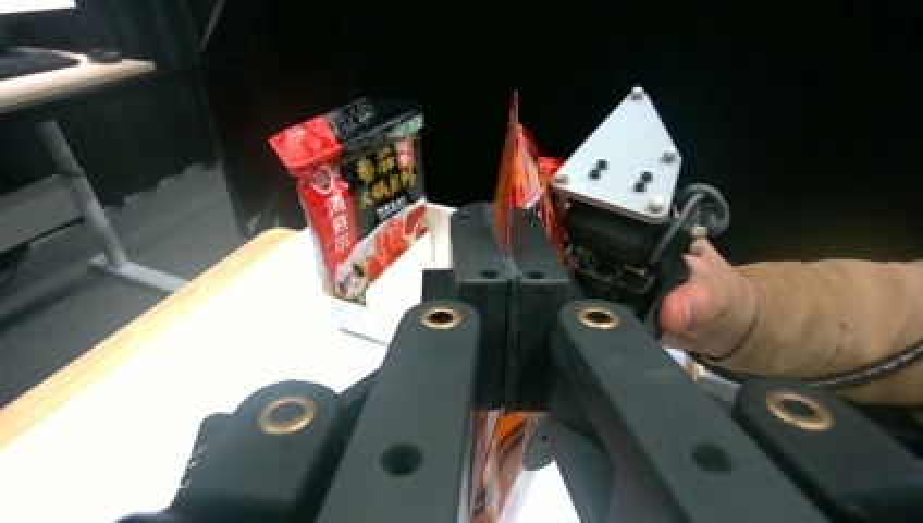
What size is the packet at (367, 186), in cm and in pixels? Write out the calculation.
Real span ~ 16.0 cm
Endpoints: (339, 109), (395, 260)
Span in the image = sqrt((395 - 339)**2 + (260 - 109)**2) = 161 px
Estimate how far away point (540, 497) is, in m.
0.347
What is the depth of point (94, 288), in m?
1.668
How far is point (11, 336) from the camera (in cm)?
146.6
